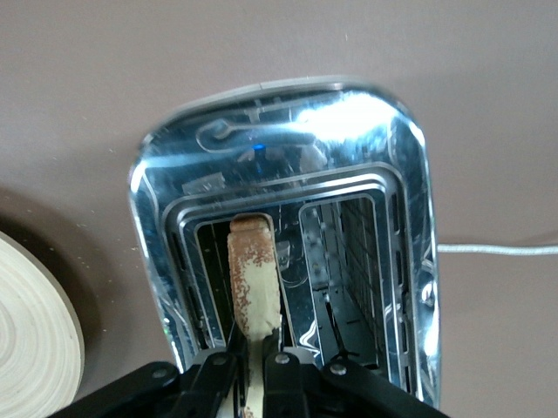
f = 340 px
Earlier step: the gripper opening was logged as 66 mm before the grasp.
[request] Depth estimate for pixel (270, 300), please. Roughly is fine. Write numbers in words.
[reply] fourteen centimetres
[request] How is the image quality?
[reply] The image is a little soft and grainy, with bright glare on the shiny metal.
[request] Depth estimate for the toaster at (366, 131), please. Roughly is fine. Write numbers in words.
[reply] fifteen centimetres
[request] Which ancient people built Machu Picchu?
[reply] The Inca
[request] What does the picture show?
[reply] A black gripper holds a slice of bread over a slot of a shiny metal toaster, with a pale round object off to the left.
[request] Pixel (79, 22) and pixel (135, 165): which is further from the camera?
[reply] pixel (79, 22)
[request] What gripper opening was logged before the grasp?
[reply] The logged gripper opening was 66 mm.
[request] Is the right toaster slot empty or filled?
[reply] It looks empty.
